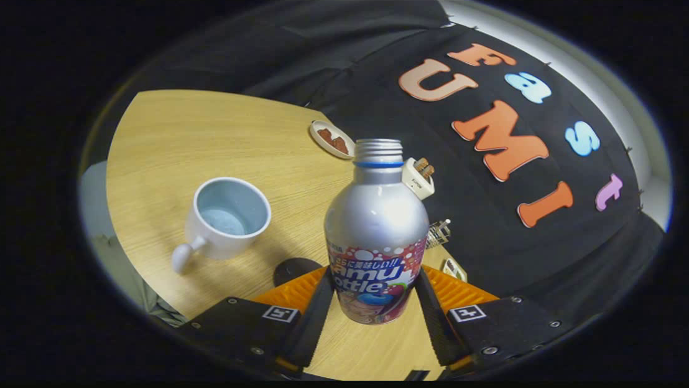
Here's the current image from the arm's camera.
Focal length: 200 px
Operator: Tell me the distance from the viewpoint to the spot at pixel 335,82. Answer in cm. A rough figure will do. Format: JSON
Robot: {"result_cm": 98}
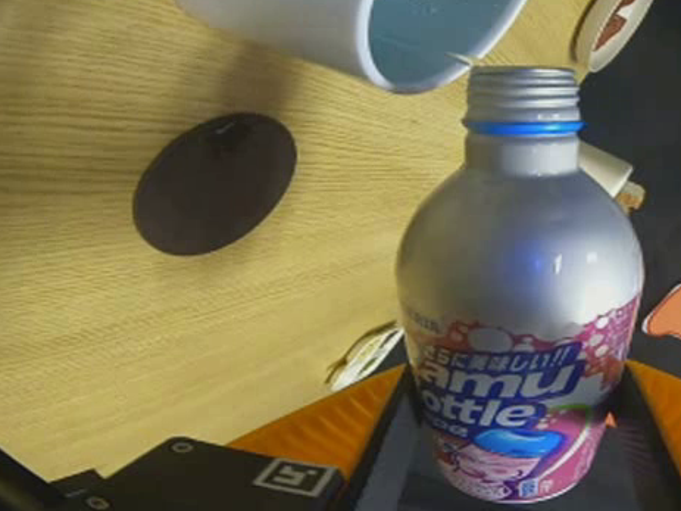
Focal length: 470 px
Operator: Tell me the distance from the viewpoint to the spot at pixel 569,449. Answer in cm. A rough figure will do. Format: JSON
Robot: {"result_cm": 12}
